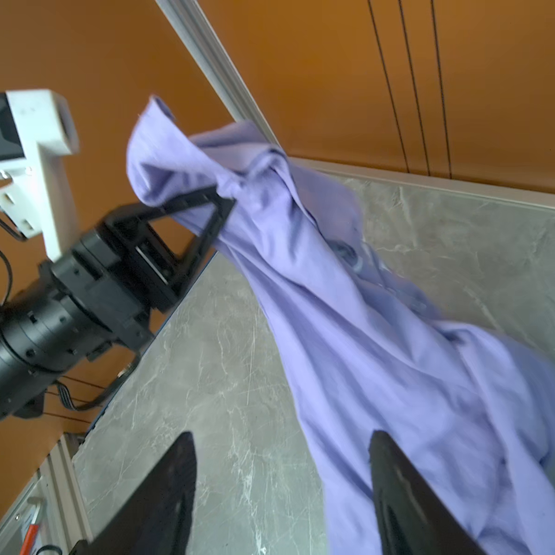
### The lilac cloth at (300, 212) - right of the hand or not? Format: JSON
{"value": true}

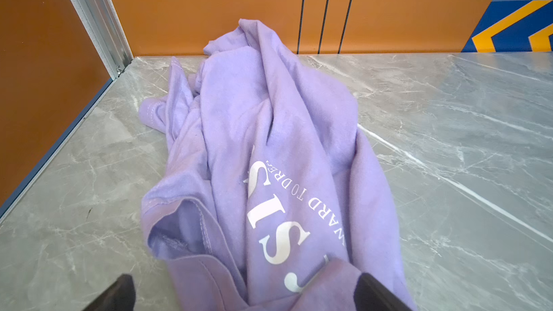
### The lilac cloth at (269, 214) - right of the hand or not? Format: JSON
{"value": true}

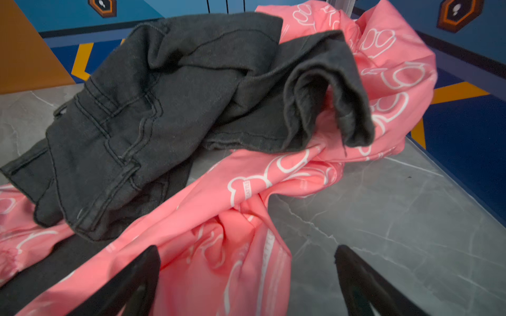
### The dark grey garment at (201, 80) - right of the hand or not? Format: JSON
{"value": false}

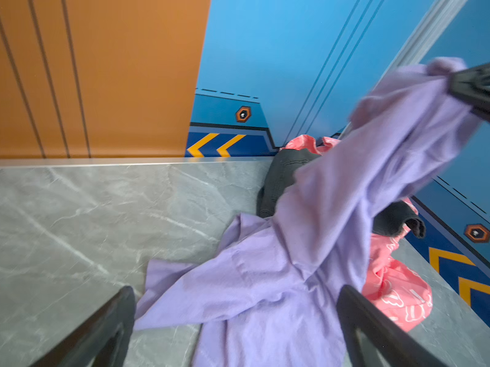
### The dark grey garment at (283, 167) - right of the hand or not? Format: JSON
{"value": true}

